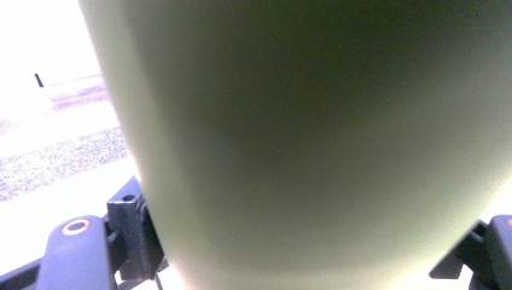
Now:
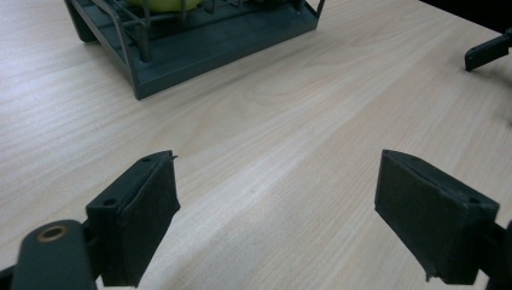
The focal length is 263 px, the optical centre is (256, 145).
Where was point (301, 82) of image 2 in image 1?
out of view
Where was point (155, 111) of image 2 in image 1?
out of view
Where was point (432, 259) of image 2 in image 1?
on the gripper
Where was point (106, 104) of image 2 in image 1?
out of view
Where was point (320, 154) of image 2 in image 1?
out of view
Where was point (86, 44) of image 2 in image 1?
out of view
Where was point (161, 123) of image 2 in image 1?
out of view
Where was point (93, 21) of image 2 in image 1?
out of view
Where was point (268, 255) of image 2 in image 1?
out of view
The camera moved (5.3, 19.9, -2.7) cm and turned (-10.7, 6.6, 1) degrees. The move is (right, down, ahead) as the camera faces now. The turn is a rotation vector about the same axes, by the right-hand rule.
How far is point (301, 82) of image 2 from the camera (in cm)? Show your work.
Same point in image 1: out of view, so can't triangulate
Estimated depth ≈ 23.6 cm
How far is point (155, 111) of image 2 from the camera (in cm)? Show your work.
Same point in image 1: out of view, so can't triangulate
Estimated depth ≈ 18.4 cm
